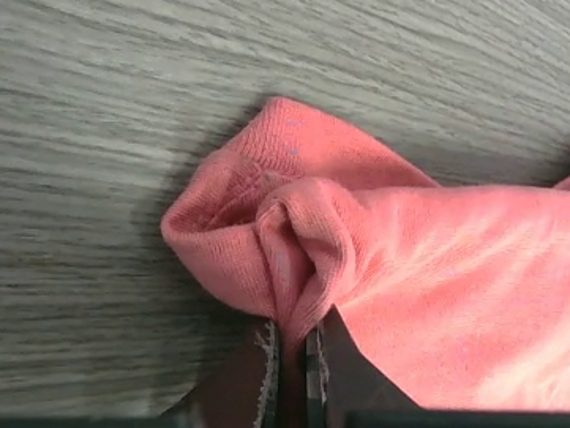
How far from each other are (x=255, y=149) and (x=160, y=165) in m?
0.022

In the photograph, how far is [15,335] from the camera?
0.369 feet

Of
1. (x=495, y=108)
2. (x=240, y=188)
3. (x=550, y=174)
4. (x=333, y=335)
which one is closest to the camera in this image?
(x=333, y=335)

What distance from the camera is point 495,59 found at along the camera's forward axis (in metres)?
0.195

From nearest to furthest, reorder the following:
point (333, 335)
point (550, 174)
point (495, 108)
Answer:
point (333, 335)
point (495, 108)
point (550, 174)

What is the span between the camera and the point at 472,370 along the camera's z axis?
194 millimetres

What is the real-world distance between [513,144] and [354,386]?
0.495 feet

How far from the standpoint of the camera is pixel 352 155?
15.6 centimetres

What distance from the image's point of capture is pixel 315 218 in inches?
5.05

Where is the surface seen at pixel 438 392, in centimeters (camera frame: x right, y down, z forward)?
(4.7, 5.5, 18.8)

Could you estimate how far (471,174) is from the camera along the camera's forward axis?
20.0 cm

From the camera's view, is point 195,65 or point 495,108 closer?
point 195,65

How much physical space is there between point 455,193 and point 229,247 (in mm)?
76

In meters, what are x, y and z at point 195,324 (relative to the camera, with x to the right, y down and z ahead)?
(-0.020, 0.025, 0.138)

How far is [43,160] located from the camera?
0.359 feet

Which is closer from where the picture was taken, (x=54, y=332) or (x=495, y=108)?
(x=54, y=332)

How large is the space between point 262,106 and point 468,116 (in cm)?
8.2

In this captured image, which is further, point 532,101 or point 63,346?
point 532,101

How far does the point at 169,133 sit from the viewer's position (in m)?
0.124

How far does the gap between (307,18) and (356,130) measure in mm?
30

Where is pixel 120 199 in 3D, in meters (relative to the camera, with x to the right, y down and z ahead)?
(-0.031, -0.003, 0.121)

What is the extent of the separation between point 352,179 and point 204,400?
0.086 m

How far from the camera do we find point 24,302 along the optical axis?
112mm
